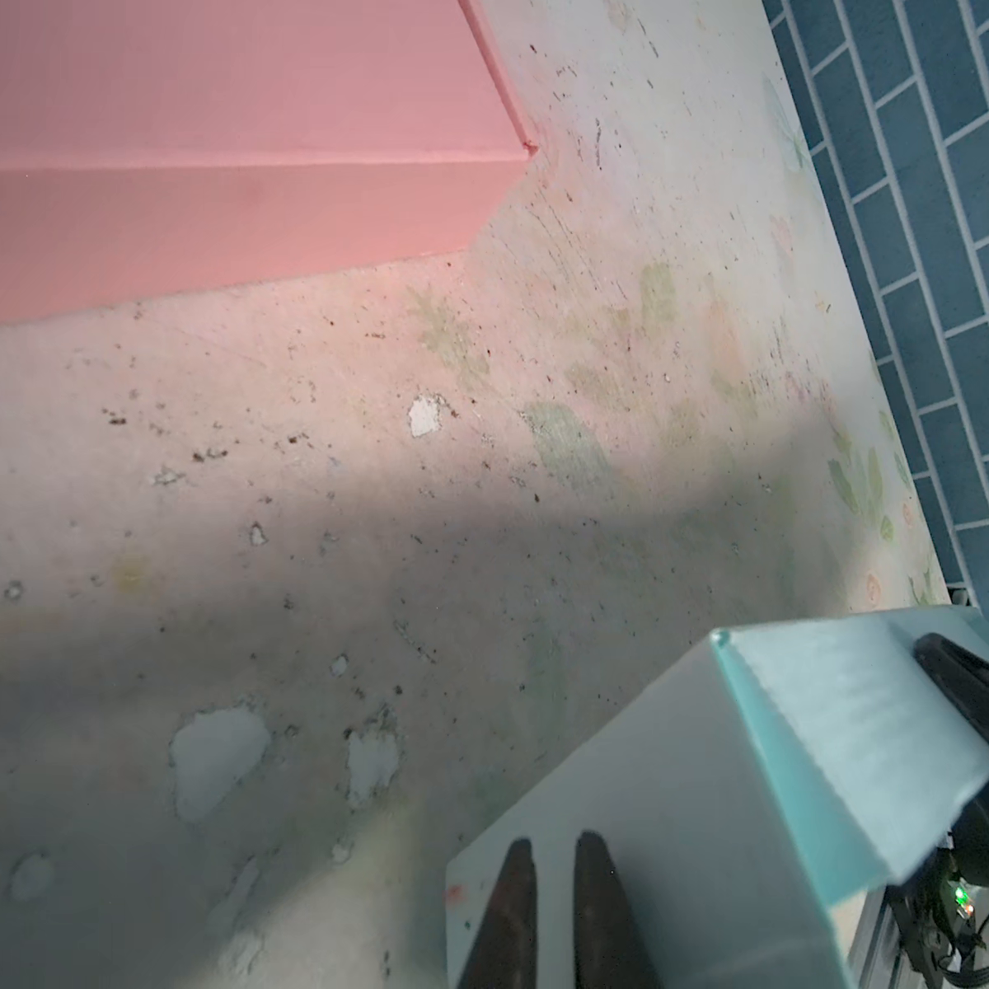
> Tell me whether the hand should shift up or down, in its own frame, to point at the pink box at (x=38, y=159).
Up.
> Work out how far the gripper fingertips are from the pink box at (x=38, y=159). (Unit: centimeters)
About 13.1 cm.
